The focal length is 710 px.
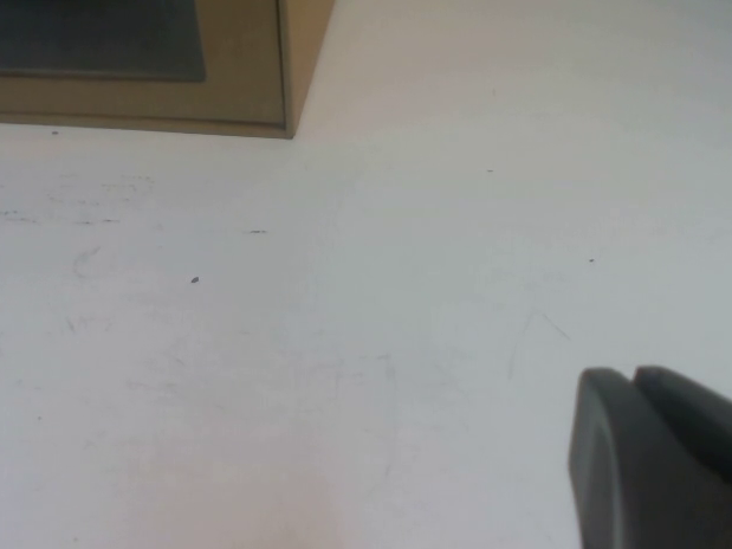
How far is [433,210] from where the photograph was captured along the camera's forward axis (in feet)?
1.28

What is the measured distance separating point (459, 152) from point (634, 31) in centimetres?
24.0

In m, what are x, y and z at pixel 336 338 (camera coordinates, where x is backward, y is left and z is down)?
(-0.315, 0.013, 0.029)

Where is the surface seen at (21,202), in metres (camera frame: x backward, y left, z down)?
(-0.391, 0.188, -0.039)

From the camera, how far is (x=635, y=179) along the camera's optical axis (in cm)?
41.2

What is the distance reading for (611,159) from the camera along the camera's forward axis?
42.9 cm

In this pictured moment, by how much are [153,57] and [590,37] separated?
1.106 ft

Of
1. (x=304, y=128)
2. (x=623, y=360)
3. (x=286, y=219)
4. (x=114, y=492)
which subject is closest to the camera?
(x=114, y=492)

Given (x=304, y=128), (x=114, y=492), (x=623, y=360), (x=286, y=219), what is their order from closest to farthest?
(x=114, y=492)
(x=623, y=360)
(x=286, y=219)
(x=304, y=128)

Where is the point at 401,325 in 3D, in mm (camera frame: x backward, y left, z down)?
(-321, -16, 23)

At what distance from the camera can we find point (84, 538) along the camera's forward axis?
24.2cm

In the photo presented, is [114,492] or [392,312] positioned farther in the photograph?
[392,312]

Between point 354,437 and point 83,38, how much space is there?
28.9cm

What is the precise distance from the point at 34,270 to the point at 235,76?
0.526ft

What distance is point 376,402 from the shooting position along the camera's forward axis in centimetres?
28.7

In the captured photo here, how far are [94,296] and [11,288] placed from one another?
41 millimetres

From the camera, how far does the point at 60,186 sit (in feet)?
1.32

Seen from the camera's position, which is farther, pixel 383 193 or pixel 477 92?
pixel 477 92

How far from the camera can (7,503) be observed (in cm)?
25.2

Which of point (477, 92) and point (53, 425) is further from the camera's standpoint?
point (477, 92)

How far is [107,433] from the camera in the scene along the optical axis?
0.28 m

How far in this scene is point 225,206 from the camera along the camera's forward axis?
0.39 m

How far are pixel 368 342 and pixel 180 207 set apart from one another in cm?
14.4
